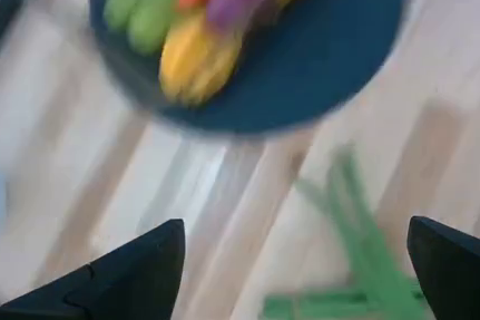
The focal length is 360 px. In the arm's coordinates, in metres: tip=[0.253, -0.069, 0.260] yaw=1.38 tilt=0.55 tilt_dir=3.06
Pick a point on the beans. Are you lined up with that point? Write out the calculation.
Beans: pixel (371, 292)
Where the gripper would land: (291, 241)
Error right in the picture ≈ 0.076 m
Error up in the picture ≈ -0.049 m
Picture right, in the arm's axes = (cos(yaw), sin(yaw)) = (cos(1.38), sin(1.38)) = (0.190, 0.982)
Picture up, in the arm's axes = (-sin(yaw), cos(yaw)) = (-0.982, 0.190)
Move = error right * picture right + error up * picture up = 0.076 * (0.190, 0.982) + (-0.049) * (-0.982, 0.190) = (0.063, 0.065) m
New position = tip + move = (0.253, -0.069) + (0.063, 0.065) = (0.316, -0.004) m
Distance to move = sqrt(0.063^2 + 0.065^2) = 0.091 m
Lined up (within 0.02 m)? 0.091 >= 0.02, so no
